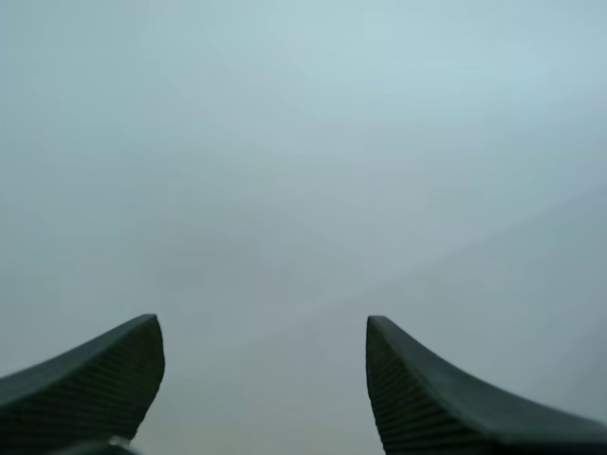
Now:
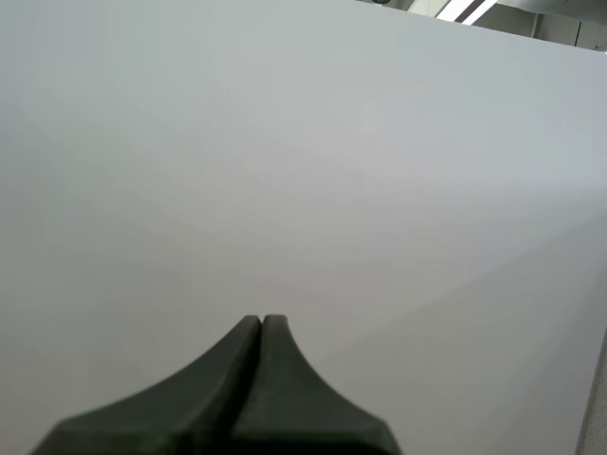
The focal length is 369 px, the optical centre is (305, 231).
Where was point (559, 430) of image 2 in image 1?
out of view
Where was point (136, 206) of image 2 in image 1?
[159, 124]
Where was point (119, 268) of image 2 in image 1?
[148, 195]
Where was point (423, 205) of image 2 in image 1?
[497, 115]
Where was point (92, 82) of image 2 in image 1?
out of view
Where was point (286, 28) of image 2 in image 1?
out of view
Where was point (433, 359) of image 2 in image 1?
[496, 297]
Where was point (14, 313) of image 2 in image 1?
[49, 243]
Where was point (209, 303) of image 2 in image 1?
[245, 233]
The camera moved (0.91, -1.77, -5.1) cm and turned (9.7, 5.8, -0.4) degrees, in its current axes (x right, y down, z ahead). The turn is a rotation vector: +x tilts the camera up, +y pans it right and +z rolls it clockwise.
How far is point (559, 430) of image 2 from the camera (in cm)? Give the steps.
In image 1: out of view, so can't triangulate
Depth by eye ≈ 46.4 cm
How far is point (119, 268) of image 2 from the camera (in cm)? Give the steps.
In image 1: (148, 195)
Lens distortion: small
Without the rotation = (148, 195) rotated by (-9.7, -5.8, 0.4) degrees = (102, 256)
Shift in x = 102 - 119 = -17 px
Pixels from centre = 102 - 305 = -203 px
Depth = (focal length * move right - pixels from centre * move ahead) / shift = (369 * 0.91 - (-203) * (-5.1)) / (-17) = (335.79 - 1035.3) / (-17) = -699.51 / (-17) = 41.1 cm
